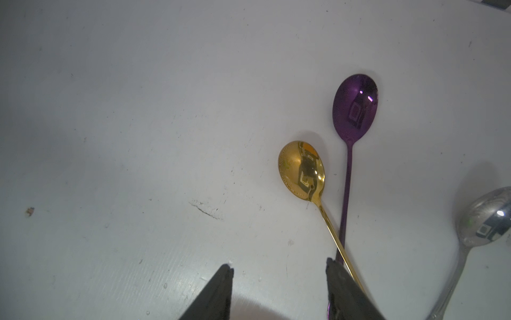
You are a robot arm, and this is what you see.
remaining fingertip advance to the silver spoon seen at x=472, y=235 (cm):
5.8
TCP correction for the purple spoon seen at x=355, y=101 (cm; count left and down as positive):
[-8.1, -6.3]
forward reach from the gripper tips to the gold spoon seen at x=300, y=164 (cm):
8.9
gripper-frame in-plane fingertip move to the gold spoon seen at x=300, y=164 (cm; positive means left and down):
[-2.9, -1.4]
